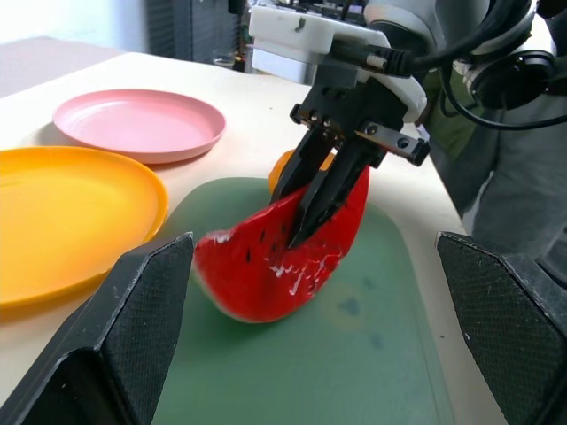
1. What depth does the camera see the surface at (483,362) at? (Unit: cm) No need to be exact.
8cm
2. Out of the surface at (362,35) and the surface at (321,311), which is closer in?
the surface at (362,35)
3. Need to know if the surface at (35,117) is further from the camera than the surface at (162,376).
yes
4. From where this photo was taken, how far away is the surface at (548,289)? (Unit: cm) No need to be exact.
6cm
5. Compute the depth of the surface at (440,17) in camera coordinates. (Unit: cm) No need to be exact.
20cm
6. The surface at (321,311) from the surface at (440,17), distance? (Unit: cm) No need to be exact.
20cm
7. Distance from the surface at (162,376) to the surface at (362,35)? (Unit: cm) No need to be exact.
14cm
